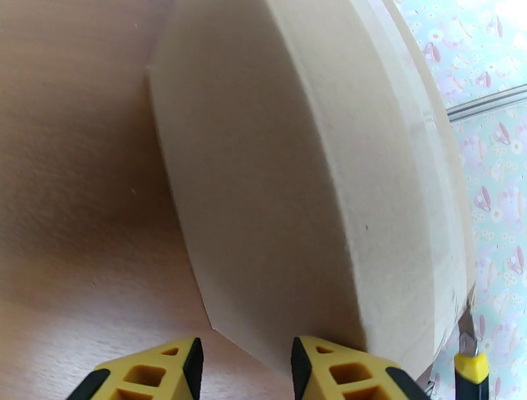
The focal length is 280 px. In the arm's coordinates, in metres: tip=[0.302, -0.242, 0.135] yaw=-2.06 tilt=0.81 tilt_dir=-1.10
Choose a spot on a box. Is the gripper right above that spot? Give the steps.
Box: at (306, 138)
Going straight down, the gripper lands at: (164, 293)
Offset right in the picture ≈ -0.001 m
Offset up in the picture ≈ 0.064 m
Picture right, in the arm's axes = (cos(yaw), sin(yaw)) = (cos(-2.06), sin(-2.06)) = (-0.470, -0.883)
Picture up, in the arm's axes = (-sin(yaw), cos(yaw)) = (0.883, -0.470)
Move = offset right × picture right + offset up × picture up = -0.001 × (-0.470, -0.883) + 0.064 × (0.883, -0.470) = (0.057, -0.029) m
Target = tip + move = (0.302, -0.242) + (0.057, -0.029) = (0.359, -0.271) m
Distance to move = √(0.057² + (-0.029)²) = 0.064 m
Lined up (within 0.02 m)? 0.064 ≥ 0.02, so no
